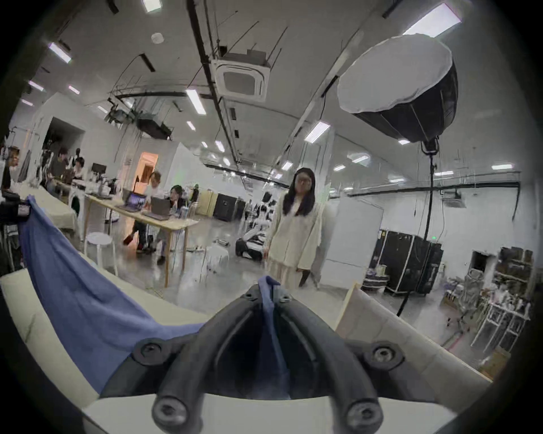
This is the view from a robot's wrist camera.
Pixel x=259, y=207 appears at a camera distance of 3.5 m.
Comparing pixel x=270, y=153 and pixel x=292, y=104, the more distant object is pixel x=270, y=153.
Checking pixel x=327, y=105 against pixel x=173, y=297, the one with less depth is pixel x=173, y=297.
The estimated depth of pixel x=281, y=84 from the camera is 3.6 m.
